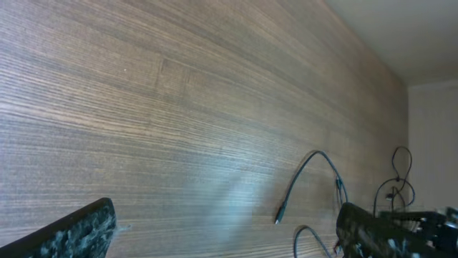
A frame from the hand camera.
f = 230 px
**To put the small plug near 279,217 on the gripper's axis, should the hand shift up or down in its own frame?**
Down.

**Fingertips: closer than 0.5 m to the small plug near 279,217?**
Yes.

